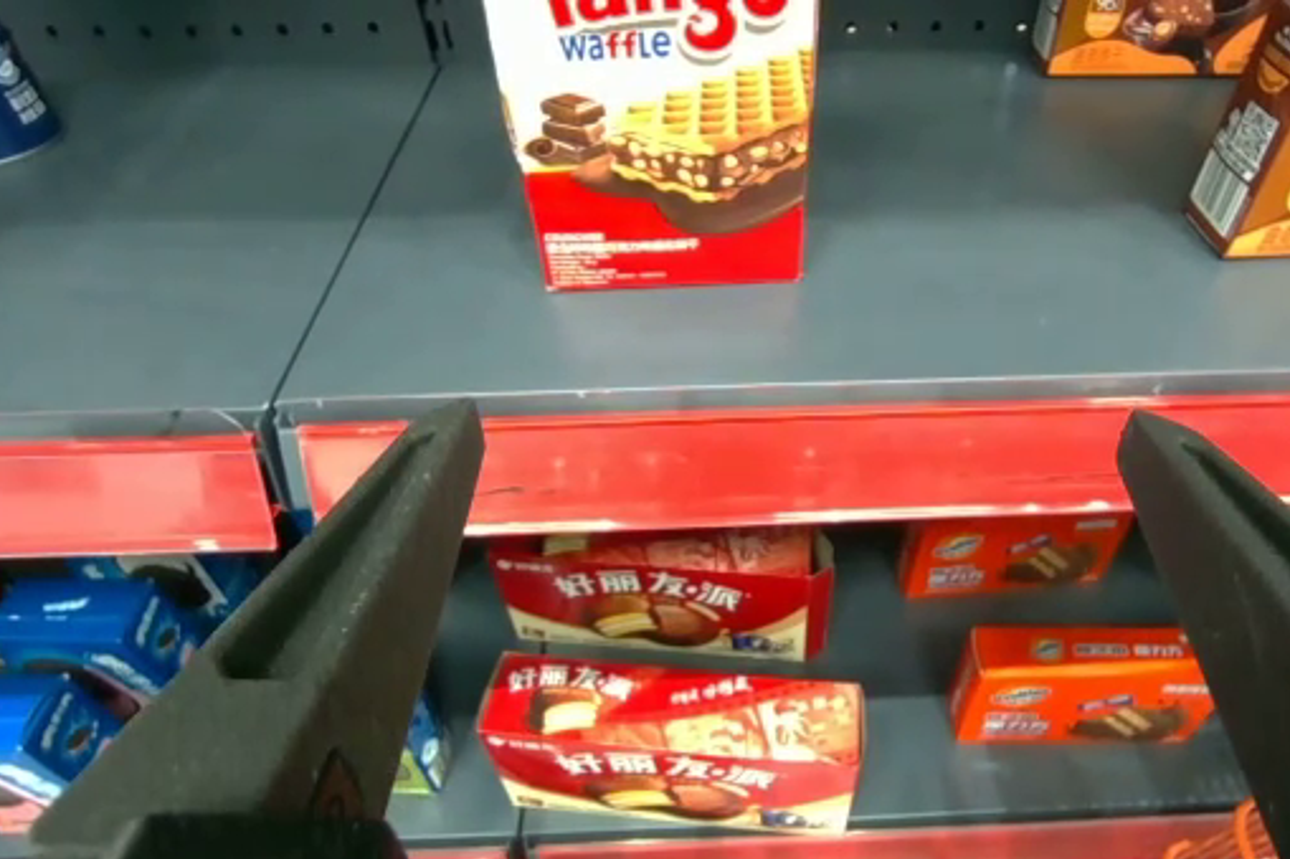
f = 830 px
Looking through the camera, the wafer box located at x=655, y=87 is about 24 cm away.
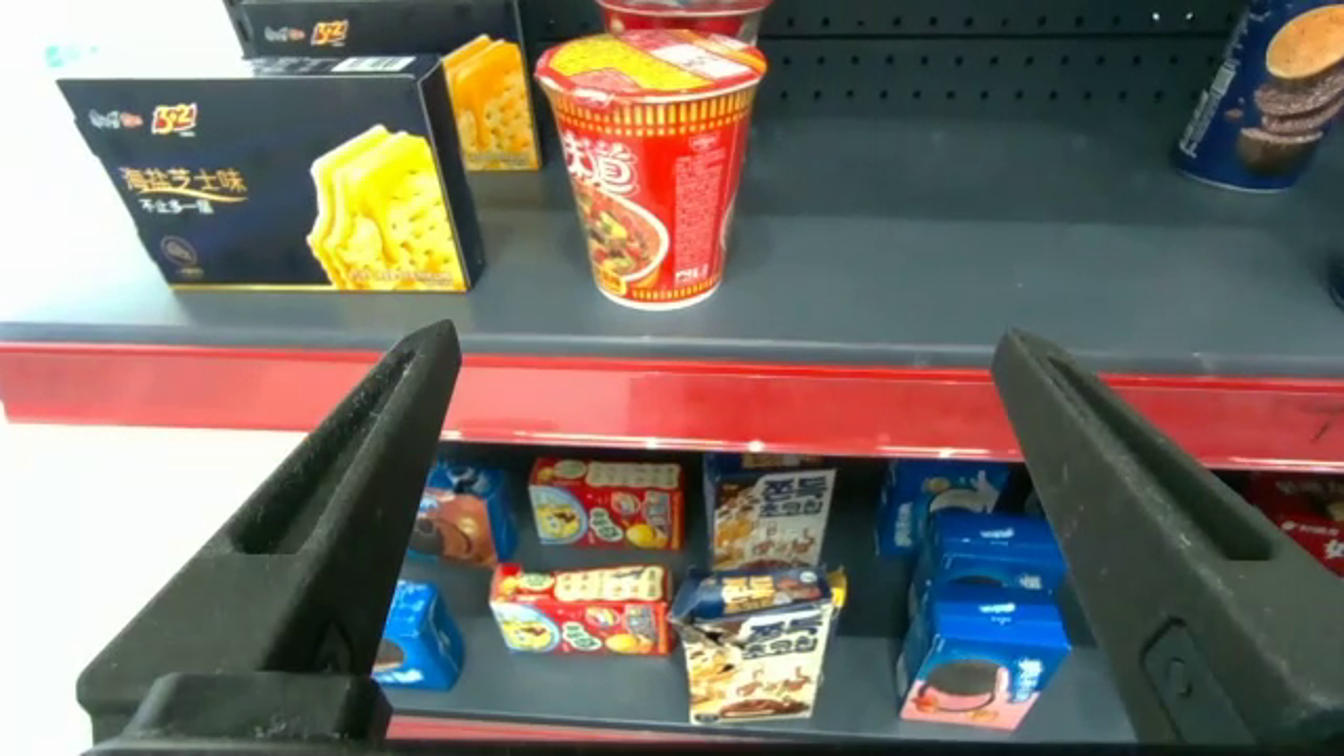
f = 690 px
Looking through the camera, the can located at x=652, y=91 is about 25 cm away.
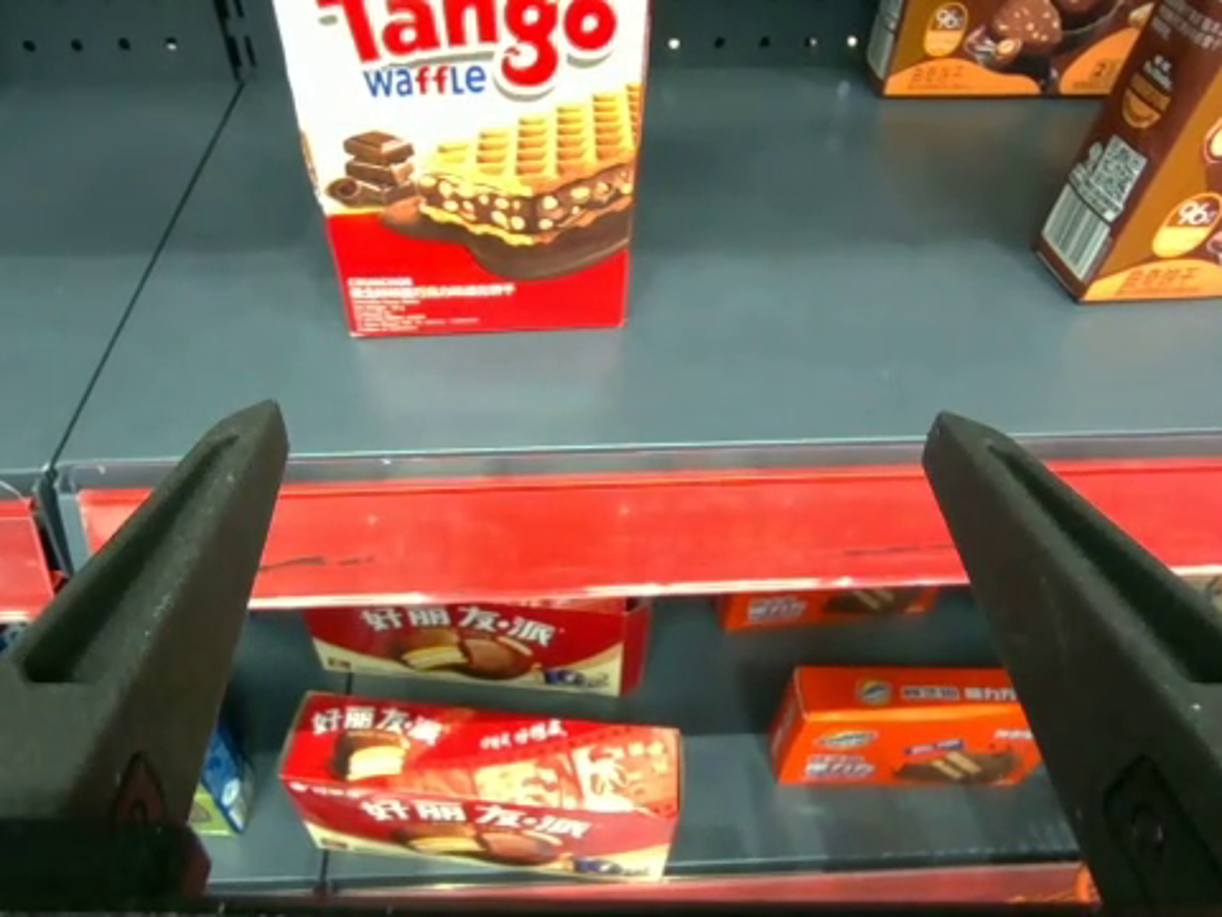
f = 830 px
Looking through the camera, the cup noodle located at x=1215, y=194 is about 27 cm away.
